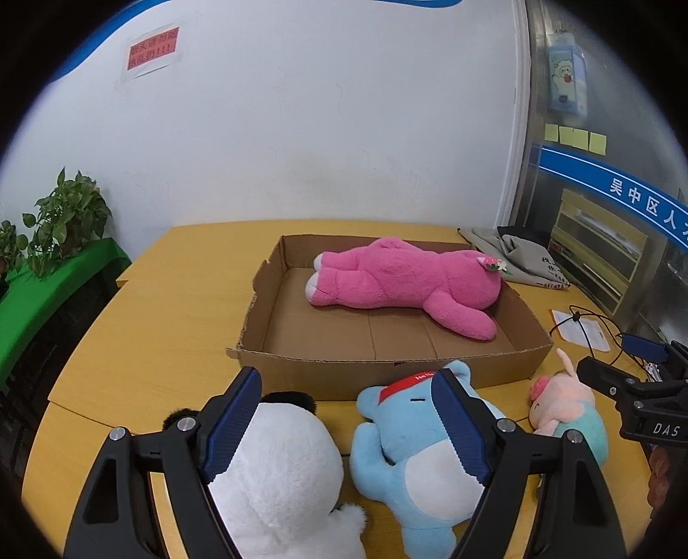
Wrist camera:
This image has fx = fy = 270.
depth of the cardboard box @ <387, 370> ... 278 mm.
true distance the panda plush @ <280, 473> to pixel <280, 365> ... 132 mm.
